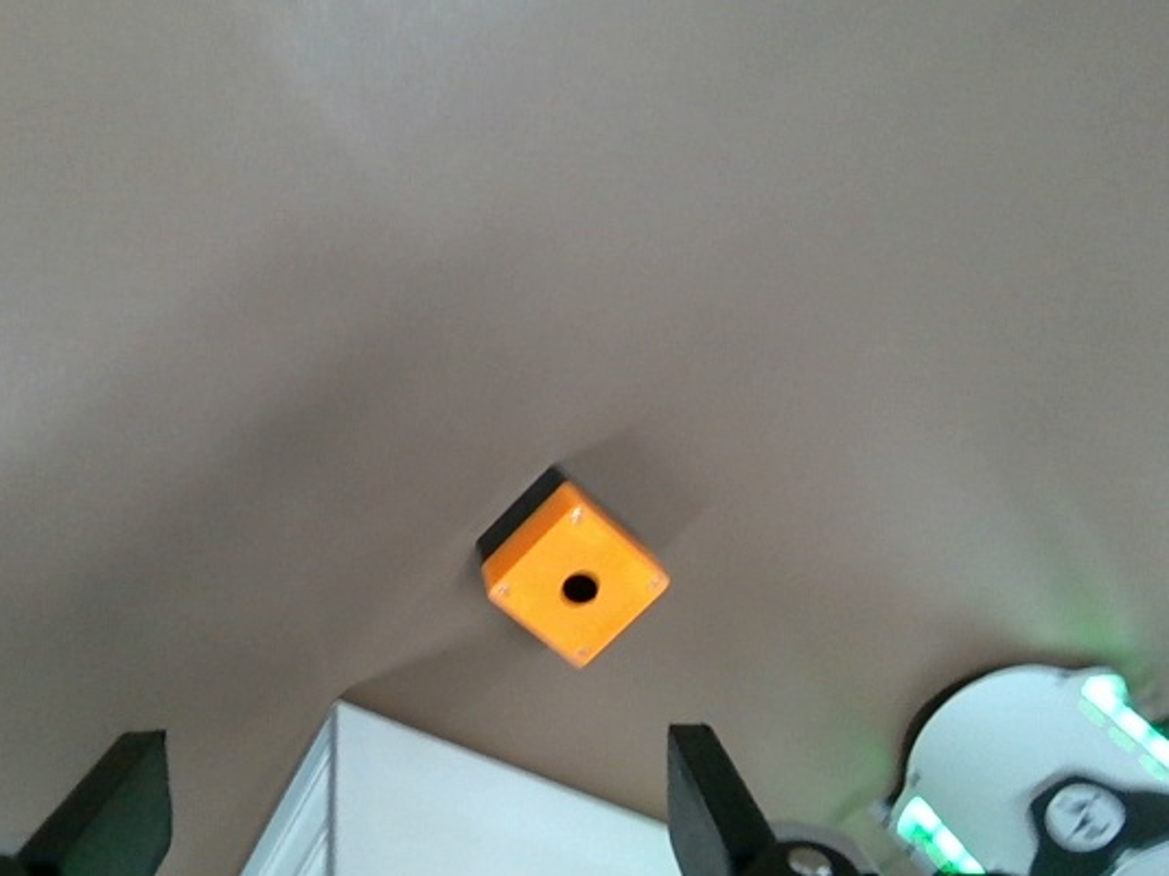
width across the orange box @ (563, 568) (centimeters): 9.6
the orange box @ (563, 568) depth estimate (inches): 18.3
